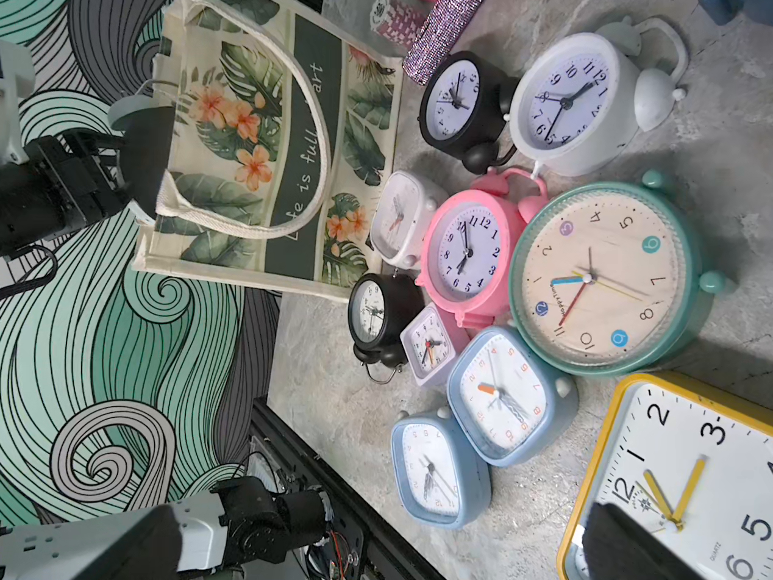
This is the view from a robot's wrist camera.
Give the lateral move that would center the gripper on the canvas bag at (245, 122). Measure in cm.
left: 13.0 cm
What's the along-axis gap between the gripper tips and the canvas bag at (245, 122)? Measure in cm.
36.7 cm
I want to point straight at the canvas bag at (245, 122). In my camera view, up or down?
up
